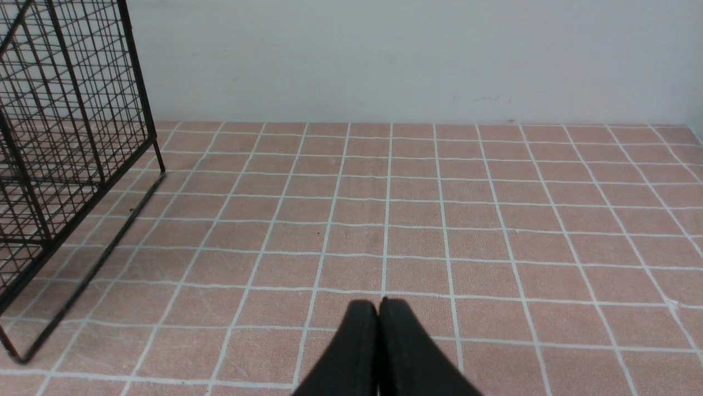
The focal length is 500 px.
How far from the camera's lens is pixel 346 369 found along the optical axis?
0.272 ft

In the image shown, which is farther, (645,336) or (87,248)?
(87,248)

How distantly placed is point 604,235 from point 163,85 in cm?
48.0

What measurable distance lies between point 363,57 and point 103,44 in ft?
0.896

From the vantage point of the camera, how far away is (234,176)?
485 millimetres

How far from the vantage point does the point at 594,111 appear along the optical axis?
1.893ft

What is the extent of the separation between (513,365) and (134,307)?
24.6cm

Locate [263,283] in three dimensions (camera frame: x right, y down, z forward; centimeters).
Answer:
(-6.2, 6.0, 35.4)

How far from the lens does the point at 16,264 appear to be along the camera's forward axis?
0.379m

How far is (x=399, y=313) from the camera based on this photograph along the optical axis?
0.104 meters

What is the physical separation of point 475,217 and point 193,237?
9.14 inches

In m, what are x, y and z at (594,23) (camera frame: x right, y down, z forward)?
(0.251, -0.180, 0.521)

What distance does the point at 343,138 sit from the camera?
555 millimetres

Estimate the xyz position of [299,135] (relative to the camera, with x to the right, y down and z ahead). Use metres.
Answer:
(-0.057, -0.070, 0.564)

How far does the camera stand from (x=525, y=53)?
541 mm

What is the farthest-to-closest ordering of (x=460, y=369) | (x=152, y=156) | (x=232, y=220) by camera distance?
(x=152, y=156), (x=232, y=220), (x=460, y=369)

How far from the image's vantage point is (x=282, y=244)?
1.280 feet

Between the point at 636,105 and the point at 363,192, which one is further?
the point at 636,105

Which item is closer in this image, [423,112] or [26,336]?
[26,336]

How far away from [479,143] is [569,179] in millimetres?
105

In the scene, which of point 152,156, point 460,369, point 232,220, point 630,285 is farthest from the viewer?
point 152,156

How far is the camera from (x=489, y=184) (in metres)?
0.472

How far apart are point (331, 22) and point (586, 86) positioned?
0.955 feet
